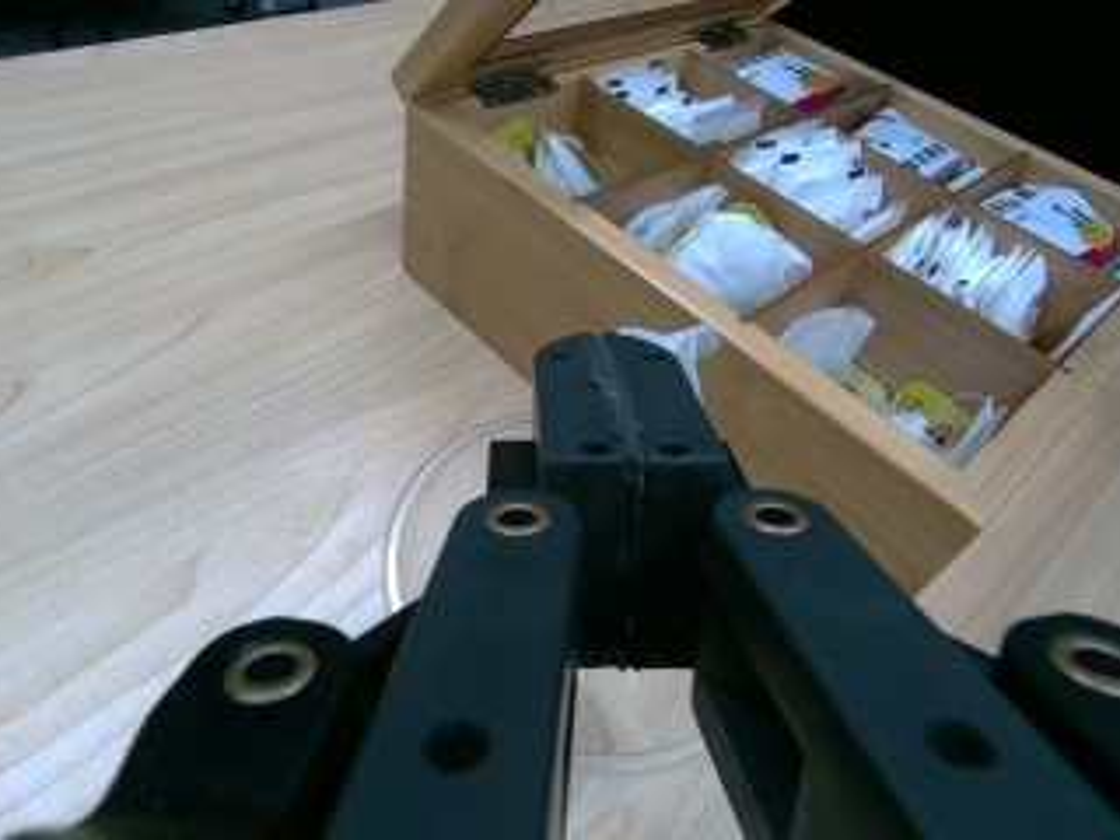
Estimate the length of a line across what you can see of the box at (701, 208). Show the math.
Actual span ≈ 23.3 cm
Opposite edges: (413, 46), (1072, 417)
Span in pixels = sqrt((1072 - 413)^2 + (417 - 46)^2) = 756 px
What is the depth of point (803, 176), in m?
0.285
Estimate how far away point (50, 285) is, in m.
0.291
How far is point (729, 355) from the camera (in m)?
0.211
